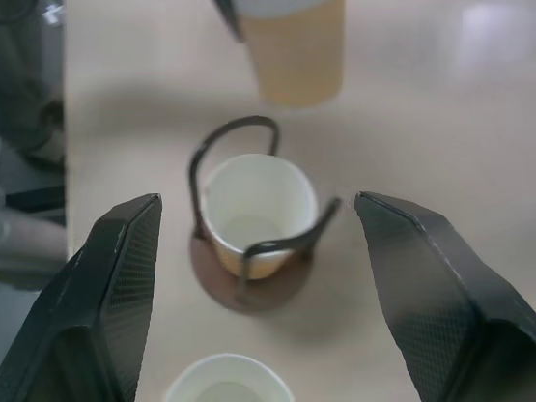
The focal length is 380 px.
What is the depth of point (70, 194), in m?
0.351
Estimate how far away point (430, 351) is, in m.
0.069
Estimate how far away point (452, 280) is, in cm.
6.4
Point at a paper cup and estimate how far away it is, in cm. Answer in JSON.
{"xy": [278, 194], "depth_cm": 28.6}
